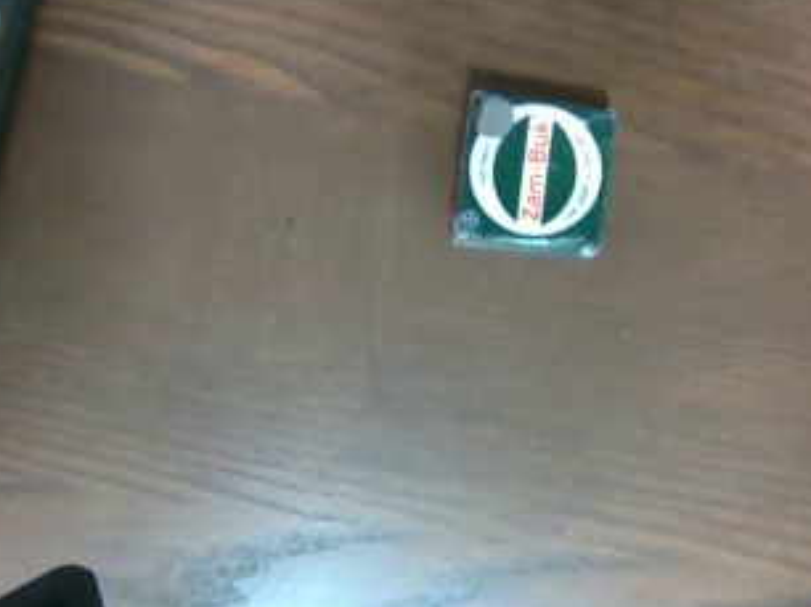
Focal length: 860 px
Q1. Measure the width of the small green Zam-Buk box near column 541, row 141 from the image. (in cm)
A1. about 6.1 centimetres

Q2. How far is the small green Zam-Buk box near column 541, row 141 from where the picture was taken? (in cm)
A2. about 36.3 centimetres

